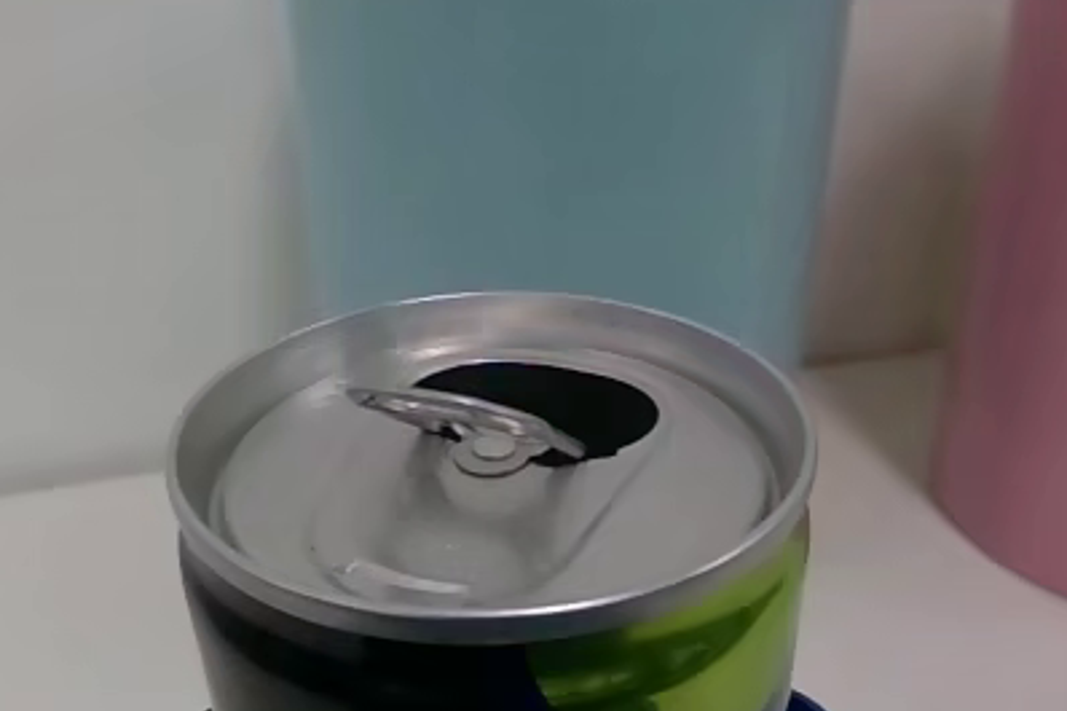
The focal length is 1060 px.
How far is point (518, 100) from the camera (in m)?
0.243
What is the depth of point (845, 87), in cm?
45.3
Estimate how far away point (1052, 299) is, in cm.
34.0
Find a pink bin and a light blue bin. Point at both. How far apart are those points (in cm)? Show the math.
Pink bin: at (1054, 430), depth ≈ 35.1 cm
Light blue bin: at (671, 95), depth ≈ 24.5 cm
Gap in the image plane ≈ 16.7 cm
Depth gap = 35.1 - 24.5 = 10.6 cm
Straight-line distance = sqrt(gap in the image plane^2 + depth gap^2) = sqrt(16.7^2 + 10.6^2) = 19.8 cm
